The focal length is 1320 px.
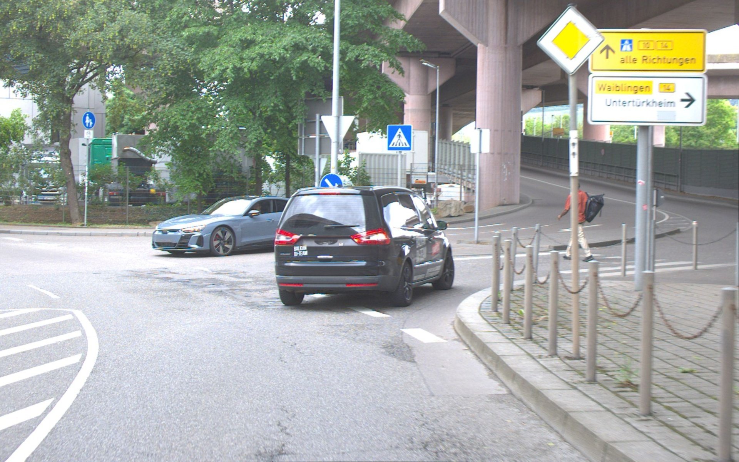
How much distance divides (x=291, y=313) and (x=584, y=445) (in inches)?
411

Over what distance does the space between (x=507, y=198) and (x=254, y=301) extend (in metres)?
39.1

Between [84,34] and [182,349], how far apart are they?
104 feet

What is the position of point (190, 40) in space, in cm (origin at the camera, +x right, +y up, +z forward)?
(-614, 642, 4588)

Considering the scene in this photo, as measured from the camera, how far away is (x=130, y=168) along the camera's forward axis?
5384cm

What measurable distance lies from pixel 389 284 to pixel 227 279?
7251mm

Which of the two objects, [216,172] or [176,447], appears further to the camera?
[216,172]

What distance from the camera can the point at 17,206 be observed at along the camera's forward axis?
5259 cm

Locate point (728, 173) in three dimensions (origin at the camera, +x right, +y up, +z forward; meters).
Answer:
(18.13, 2.66, 66.18)

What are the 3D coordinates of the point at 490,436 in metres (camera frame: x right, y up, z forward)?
(0.82, -1.39, 8.80)

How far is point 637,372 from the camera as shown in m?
9.46

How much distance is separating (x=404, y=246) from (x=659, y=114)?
3.99 metres

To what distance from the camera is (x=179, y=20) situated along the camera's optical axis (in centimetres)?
4570

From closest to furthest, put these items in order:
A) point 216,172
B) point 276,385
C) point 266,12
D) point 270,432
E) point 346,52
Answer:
point 270,432 → point 276,385 → point 346,52 → point 266,12 → point 216,172

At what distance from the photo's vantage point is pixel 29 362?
12980 mm

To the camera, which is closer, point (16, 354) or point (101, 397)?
point (101, 397)

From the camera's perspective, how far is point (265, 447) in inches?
334

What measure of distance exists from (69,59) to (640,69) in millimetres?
30684

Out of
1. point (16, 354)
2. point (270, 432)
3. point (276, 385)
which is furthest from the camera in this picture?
point (16, 354)

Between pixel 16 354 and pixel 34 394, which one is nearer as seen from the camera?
pixel 34 394

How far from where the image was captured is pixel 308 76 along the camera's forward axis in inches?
1919

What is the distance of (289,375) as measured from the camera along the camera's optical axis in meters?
11.7

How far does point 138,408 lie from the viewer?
33.0 ft
